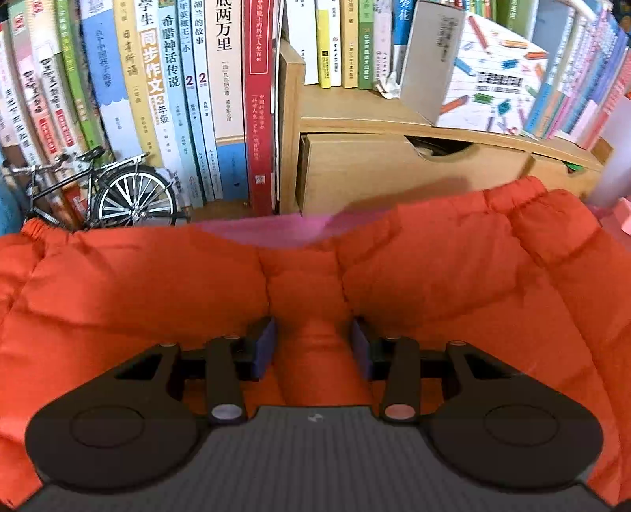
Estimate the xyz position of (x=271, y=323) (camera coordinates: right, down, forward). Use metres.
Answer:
(-0.020, 0.031, 0.134)

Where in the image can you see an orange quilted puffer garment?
(473, 295)

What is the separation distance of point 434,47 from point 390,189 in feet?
0.39

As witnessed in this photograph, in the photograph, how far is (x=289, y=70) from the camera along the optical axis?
14.3cm

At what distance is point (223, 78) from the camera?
0.16 meters

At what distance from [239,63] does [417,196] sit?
17.1 cm

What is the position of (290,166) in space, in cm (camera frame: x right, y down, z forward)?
(-1.6, -6.1, 19.5)

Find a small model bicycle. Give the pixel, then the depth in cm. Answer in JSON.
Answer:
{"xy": [118, 193], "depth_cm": 18.0}

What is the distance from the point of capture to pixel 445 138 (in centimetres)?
19.9

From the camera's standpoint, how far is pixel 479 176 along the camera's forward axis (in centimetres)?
23.5

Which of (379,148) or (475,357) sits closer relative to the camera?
(475,357)

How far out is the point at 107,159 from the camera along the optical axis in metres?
0.18

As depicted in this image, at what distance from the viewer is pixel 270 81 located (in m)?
0.14

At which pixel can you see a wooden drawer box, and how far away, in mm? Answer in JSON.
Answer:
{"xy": [394, 169], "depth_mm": 207}

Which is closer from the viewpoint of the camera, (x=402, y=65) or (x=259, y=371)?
(x=259, y=371)

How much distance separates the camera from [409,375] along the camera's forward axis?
7.5 cm

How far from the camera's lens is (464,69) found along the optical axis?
0.15 meters

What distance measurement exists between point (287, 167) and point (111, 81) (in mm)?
148

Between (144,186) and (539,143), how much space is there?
1.211 feet
